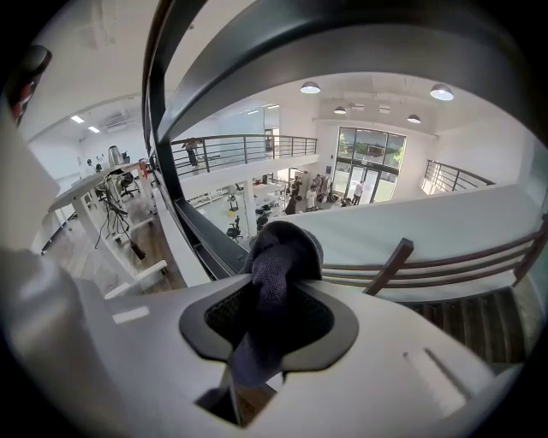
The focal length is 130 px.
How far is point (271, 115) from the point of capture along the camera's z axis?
3.600 m

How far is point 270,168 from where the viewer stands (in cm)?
355.4

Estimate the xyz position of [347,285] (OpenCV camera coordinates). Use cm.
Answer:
(97.1, 92.7, 143.9)

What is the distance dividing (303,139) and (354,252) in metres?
4.757

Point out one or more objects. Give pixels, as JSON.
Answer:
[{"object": "cloth", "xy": [279, 265]}]

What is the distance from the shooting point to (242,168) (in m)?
2.926

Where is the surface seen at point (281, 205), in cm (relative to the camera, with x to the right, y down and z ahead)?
(30.3, -34.6, 484.8)

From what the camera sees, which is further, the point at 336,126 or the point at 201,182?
the point at 336,126

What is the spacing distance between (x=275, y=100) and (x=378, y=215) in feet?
12.744

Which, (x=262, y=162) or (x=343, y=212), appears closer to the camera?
(x=343, y=212)

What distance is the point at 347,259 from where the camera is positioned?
134.6 cm

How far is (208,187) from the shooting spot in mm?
2465

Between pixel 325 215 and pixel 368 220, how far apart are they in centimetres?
45.1

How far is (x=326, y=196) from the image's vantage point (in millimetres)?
5909

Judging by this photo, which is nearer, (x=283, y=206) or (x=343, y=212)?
(x=343, y=212)

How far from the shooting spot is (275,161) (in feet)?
11.811

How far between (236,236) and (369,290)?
12.497 ft

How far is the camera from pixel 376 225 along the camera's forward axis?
1.015m
